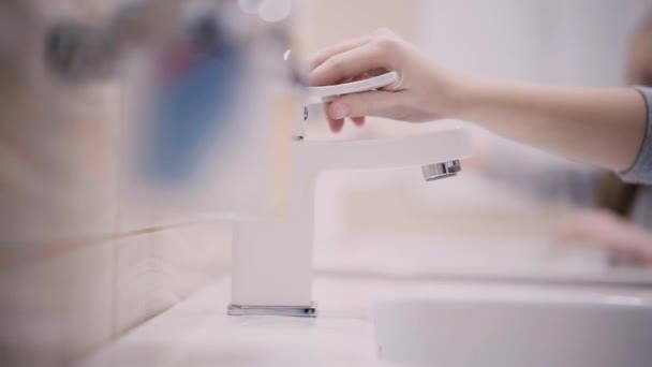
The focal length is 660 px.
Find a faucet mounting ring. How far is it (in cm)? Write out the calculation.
Pixel: (273, 310)
Opposite edges: (227, 310), (316, 311)
Apparent size = √((316 - 227)² + (311 - 310)²) = 89 px
Physical size ≈ 5.6 cm
Depth = focal length × physical size / apparent size = 660 × 5.6 / 89 = 41.5 cm
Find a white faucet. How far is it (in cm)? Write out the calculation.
Pixel: (293, 234)
Opposite edges: (228, 307), (462, 129)
Apparent size = √((462 - 228)² + (307 - 129)²) = 294 px
Physical size ≈ 18.2 cm
Depth = focal length × physical size / apparent size = 660 × 18.2 / 294 = 40.9 cm
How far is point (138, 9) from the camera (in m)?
0.254
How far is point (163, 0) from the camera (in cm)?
25.0
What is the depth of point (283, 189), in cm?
28.4
